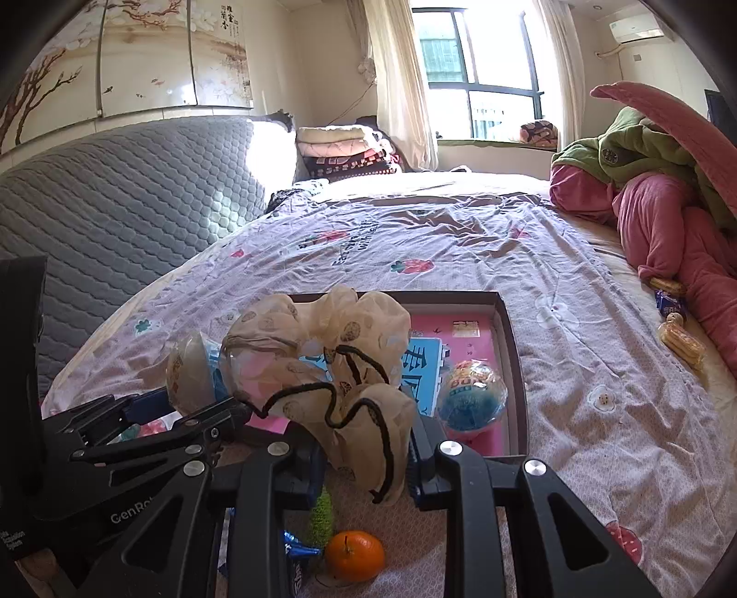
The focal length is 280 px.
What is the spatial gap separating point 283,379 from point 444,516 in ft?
0.494

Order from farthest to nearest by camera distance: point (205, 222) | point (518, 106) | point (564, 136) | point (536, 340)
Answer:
point (518, 106) → point (564, 136) → point (205, 222) → point (536, 340)

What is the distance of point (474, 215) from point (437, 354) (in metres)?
0.524

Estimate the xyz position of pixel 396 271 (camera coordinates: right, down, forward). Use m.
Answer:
(0.052, -0.086, 0.477)

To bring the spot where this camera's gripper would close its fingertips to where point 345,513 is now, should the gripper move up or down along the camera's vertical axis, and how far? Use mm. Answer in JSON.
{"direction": "down", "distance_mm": 101}

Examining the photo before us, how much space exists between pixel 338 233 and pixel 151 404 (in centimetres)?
60.0

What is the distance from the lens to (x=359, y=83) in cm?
196.9

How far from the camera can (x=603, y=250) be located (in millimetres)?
461

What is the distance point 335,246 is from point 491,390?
0.493 meters

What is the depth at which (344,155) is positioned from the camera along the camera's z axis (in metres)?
1.663

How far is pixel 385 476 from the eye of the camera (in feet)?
0.259

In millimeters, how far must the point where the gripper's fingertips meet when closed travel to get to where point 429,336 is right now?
202

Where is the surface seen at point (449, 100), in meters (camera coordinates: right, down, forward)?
(0.969, -2.585, 2.430)

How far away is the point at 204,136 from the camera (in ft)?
2.799

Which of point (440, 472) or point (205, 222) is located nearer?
point (440, 472)

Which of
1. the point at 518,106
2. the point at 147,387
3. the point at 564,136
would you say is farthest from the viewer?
the point at 518,106

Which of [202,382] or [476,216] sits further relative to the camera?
[476,216]

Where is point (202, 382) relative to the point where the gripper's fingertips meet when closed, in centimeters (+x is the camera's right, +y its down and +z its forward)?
(-8.8, -0.5, 0.1)

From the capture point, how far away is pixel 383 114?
206.7cm

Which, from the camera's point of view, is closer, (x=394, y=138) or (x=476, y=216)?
(x=476, y=216)

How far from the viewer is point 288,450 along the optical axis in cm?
7.5

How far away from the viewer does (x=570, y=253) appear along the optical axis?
1.394ft

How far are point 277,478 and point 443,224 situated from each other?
670mm

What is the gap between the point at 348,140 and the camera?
1.608 m

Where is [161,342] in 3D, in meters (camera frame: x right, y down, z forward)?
(-0.347, 0.034, 0.390)

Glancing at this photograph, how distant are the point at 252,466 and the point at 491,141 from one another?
303.4cm

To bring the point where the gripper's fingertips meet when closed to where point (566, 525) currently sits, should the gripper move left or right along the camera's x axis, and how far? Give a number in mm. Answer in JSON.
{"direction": "right", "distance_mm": 49}
